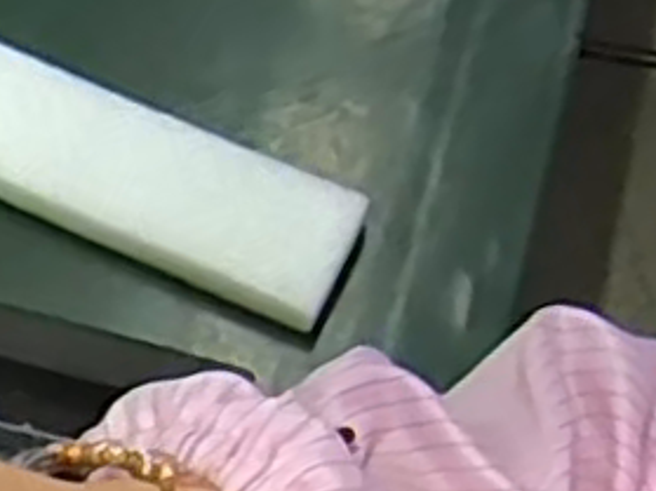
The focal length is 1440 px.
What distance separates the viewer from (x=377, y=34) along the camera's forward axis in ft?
1.963

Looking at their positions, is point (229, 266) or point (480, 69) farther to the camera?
point (480, 69)

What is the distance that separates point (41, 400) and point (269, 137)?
15.9 cm

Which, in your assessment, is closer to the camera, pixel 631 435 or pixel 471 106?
pixel 631 435

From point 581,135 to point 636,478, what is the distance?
1.127 metres

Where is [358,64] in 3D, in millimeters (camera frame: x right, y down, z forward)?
(12, -74, 594)

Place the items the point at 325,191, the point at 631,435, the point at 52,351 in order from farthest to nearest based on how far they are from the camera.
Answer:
the point at 325,191 > the point at 52,351 > the point at 631,435

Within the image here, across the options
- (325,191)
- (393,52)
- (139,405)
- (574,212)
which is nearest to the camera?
(139,405)

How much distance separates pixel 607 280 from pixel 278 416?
47.08 inches

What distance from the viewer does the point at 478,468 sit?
31.6cm

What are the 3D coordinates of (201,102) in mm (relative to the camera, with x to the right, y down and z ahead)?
(-54, -61, 608)

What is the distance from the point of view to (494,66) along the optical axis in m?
0.588

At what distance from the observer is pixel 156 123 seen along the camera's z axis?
0.541 meters

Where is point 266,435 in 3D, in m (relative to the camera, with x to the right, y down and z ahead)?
(-0.011, 0.036, 0.270)

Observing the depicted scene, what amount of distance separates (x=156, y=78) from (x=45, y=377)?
17.7cm

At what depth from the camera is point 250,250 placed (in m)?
0.524

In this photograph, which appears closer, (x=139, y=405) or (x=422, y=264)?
(x=139, y=405)

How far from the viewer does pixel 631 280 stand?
146.5cm

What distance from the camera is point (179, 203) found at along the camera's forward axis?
0.529m

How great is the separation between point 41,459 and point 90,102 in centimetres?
28.7

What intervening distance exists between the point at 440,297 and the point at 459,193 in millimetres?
44

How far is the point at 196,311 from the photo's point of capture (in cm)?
53.3

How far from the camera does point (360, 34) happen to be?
23.59 inches
